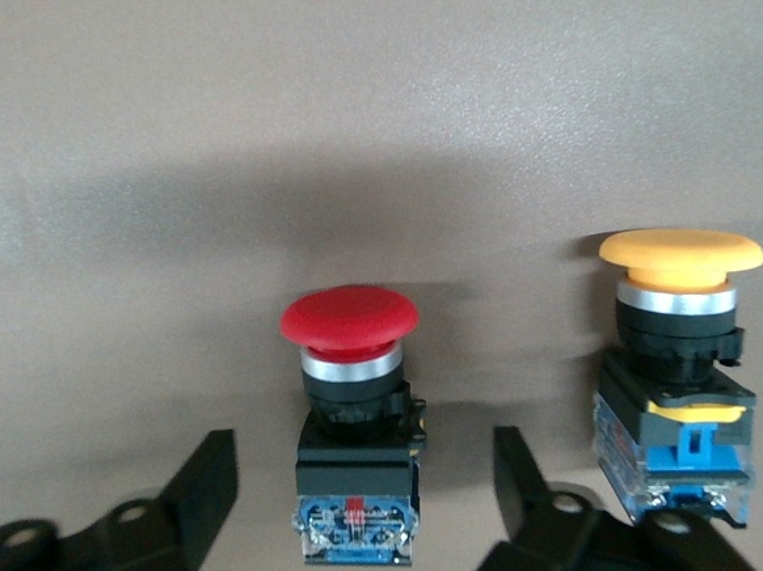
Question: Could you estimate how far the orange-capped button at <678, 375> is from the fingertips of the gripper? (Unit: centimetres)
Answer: 9.5 centimetres away.

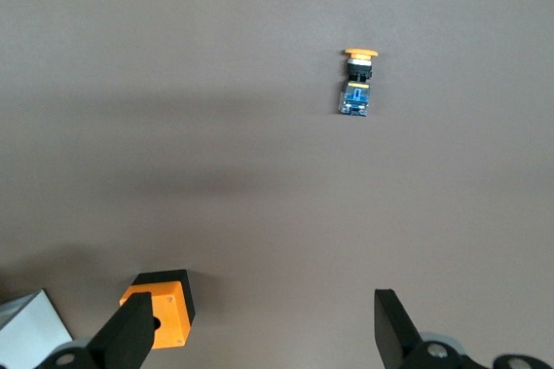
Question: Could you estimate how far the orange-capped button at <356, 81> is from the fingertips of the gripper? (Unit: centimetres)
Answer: 32.8 centimetres away.

